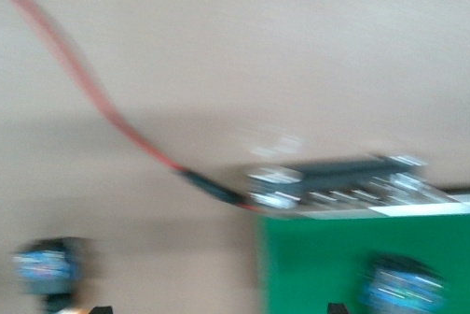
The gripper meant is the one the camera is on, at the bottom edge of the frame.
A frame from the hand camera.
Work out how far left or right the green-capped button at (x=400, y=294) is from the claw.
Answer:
right: 120 millimetres
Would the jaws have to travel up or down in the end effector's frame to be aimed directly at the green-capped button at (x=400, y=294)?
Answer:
down
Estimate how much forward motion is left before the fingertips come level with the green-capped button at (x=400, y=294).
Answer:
88 millimetres
